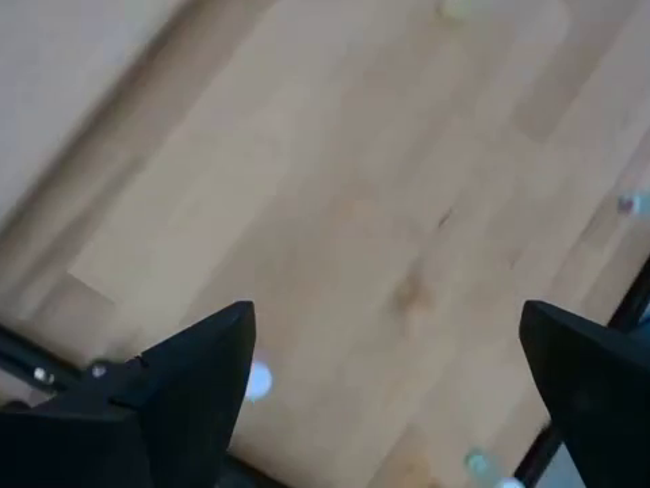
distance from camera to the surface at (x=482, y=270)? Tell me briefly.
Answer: From where the picture was taken, the surface at (x=482, y=270) is about 432 mm away.
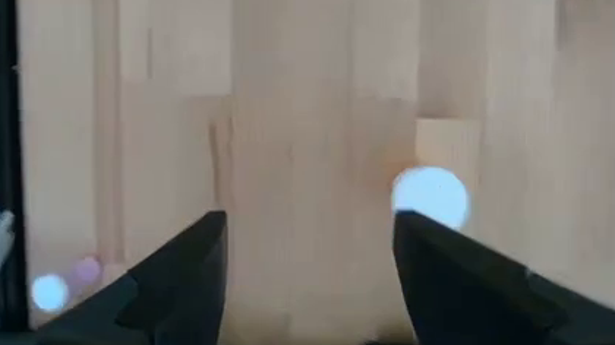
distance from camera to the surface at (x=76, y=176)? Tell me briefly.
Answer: From where the picture was taken, the surface at (x=76, y=176) is about 390 mm away.
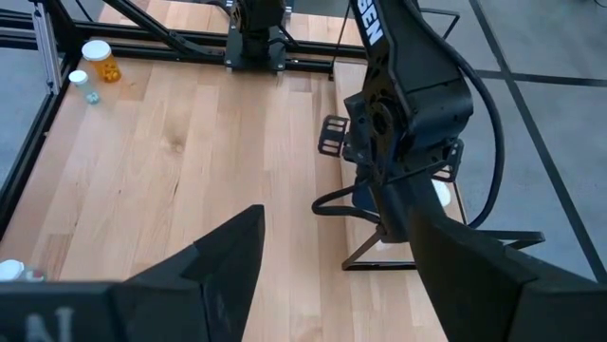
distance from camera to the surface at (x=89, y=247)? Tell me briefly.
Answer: From where the picture was taken, the surface at (x=89, y=247) is about 454 mm away.
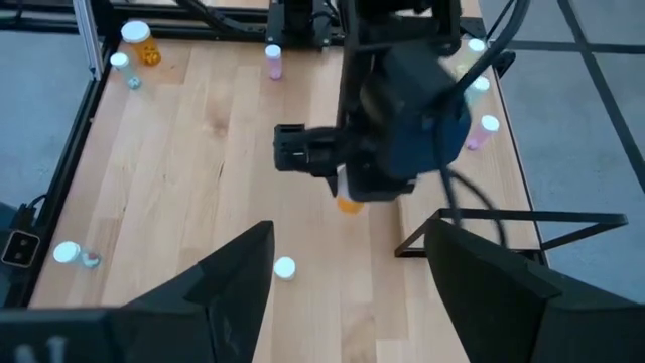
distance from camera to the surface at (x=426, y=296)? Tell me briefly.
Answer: From where the picture was taken, the surface at (x=426, y=296) is about 466 mm away.
